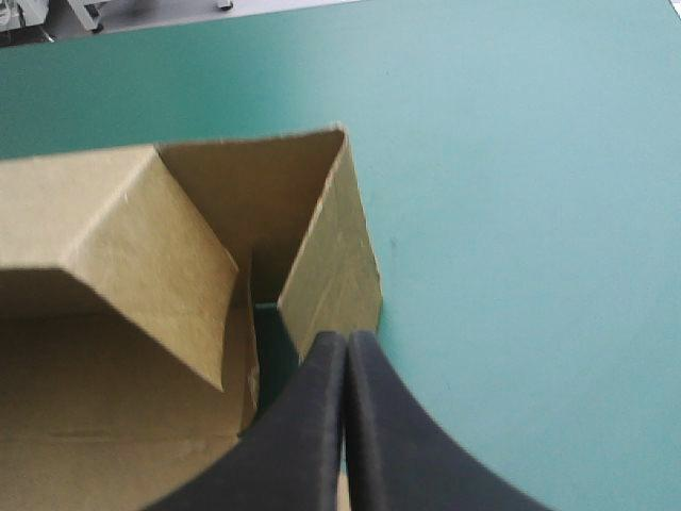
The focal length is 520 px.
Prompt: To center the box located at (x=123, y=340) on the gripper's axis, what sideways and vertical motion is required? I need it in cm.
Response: Go 17.1 cm to the left and 15.3 cm down.

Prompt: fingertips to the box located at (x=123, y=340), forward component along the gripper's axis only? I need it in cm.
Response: Something like 25.3 cm.

